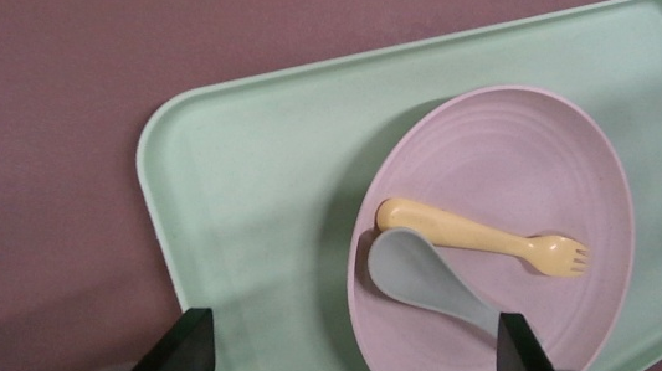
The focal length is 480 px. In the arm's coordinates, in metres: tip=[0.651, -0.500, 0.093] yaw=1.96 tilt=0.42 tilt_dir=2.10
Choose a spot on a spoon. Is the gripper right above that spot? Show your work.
Spoon: at (409, 269)
Spot straight below the gripper: (294, 272)
Gap right in the picture ~ 0.056 m
Gap up in the picture ~ 0.000 m
Picture right, in the arm's axes = (cos(yaw), sin(yaw)) = (cos(1.96), sin(1.96)) = (-0.379, 0.925)
Picture up, in the arm's axes = (-sin(yaw), cos(yaw)) = (-0.925, -0.379)
Move = gap right * picture right + gap up * picture up = 0.056 * (-0.379, 0.925) + 0.000 * (-0.925, -0.379) = (-0.021, 0.052) m
New position = tip + move = (0.651, -0.500) + (-0.021, 0.052) = (0.630, -0.448) m
Distance to move = sqrt((-0.021)**2 + 0.052**2) = 0.056 m
Lined up (within 0.02 m)? 0.056 >= 0.02, so no
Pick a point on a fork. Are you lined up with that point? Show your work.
Fork: at (554, 256)
Spot straight below the gripper: (294, 272)
Gap right in the picture ~ 0.156 m
Gap up in the picture ~ -0.005 m (as if seen from straight overhead; perspective puts the point's pixel above the landing spot)
Picture right, in the arm's axes = (cos(yaw), sin(yaw)) = (cos(1.96), sin(1.96)) = (-0.379, 0.925)
Picture up, in the arm's axes = (-sin(yaw), cos(yaw)) = (-0.925, -0.379)
Move = gap right * picture right + gap up * picture up = 0.156 * (-0.379, 0.925) + (-0.005) * (-0.925, -0.379) = (-0.054, 0.146) m
New position = tip + move = (0.651, -0.500) + (-0.054, 0.146) = (0.597, -0.354) m
Distance to move = sqrt((-0.054)**2 + 0.146**2) = 0.156 m
Lined up (within 0.02 m)? 0.156 >= 0.02, so no
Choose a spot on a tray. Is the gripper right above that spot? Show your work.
Tray: at (256, 166)
Spot straight below the gripper: (294, 272)
Gap right in the picture ~ -0.018 m
Gap up in the picture ~ 0.056 m
Picture right, in the arm's axes = (cos(yaw), sin(yaw)) = (cos(1.96), sin(1.96)) = (-0.379, 0.925)
Picture up, in the arm's axes = (-sin(yaw), cos(yaw)) = (-0.925, -0.379)
Move = gap right * picture right + gap up * picture up = -0.018 * (-0.379, 0.925) + 0.056 * (-0.925, -0.379) = (-0.045, -0.038) m
New position = tip + move = (0.651, -0.500) + (-0.045, -0.038) = (0.606, -0.538) m
Distance to move = sqrt((-0.045)**2 + (-0.038)**2) = 0.059 m
Lined up (within 0.02 m)? 0.059 >= 0.02, so no
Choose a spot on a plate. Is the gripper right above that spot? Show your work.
Plate: at (513, 158)
Spot straight below the gripper: (294, 272)
Gap right in the picture ~ 0.131 m
Gap up in the picture ~ 0.056 m
Picture right, in the arm's axes = (cos(yaw), sin(yaw)) = (cos(1.96), sin(1.96)) = (-0.379, 0.925)
Picture up, in the arm's axes = (-sin(yaw), cos(yaw)) = (-0.925, -0.379)
Move = gap right * picture right + gap up * picture up = 0.131 * (-0.379, 0.925) + 0.056 * (-0.925, -0.379) = (-0.101, 0.100) m
New position = tip + move = (0.651, -0.500) + (-0.101, 0.100) = (0.550, -0.400) m
Distance to move = sqrt((-0.101)**2 + 0.100**2) = 0.142 m
Lined up (within 0.02 m)? 0.142 >= 0.02, so no
